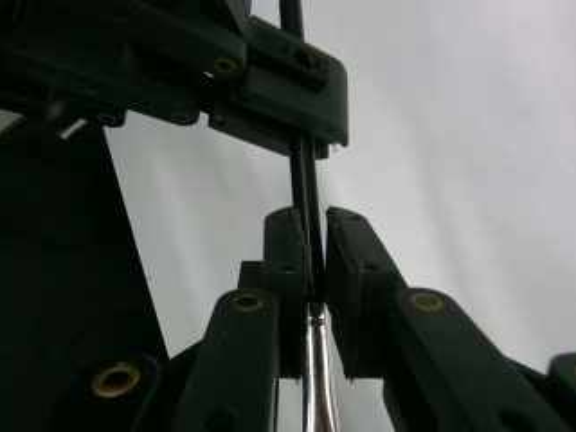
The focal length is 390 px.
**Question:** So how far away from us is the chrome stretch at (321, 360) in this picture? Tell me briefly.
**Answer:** Somewhere near 9 cm.

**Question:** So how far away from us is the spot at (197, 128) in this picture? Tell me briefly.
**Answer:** Somewhere near 21 cm.

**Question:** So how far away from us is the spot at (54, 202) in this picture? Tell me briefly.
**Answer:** Somewhere near 26 cm.

